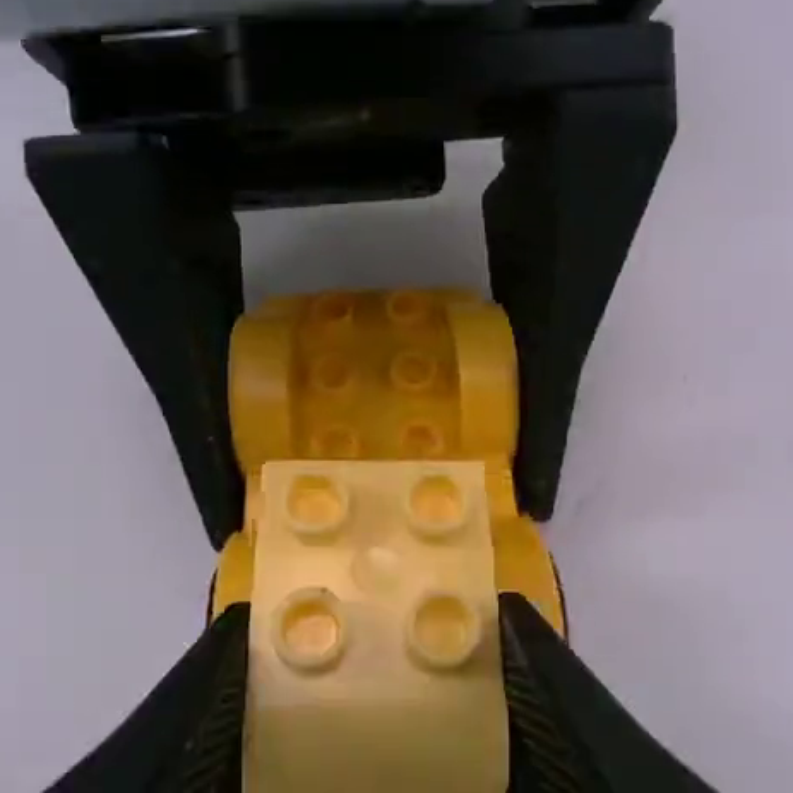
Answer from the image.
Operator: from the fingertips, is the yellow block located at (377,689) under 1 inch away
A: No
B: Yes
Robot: B
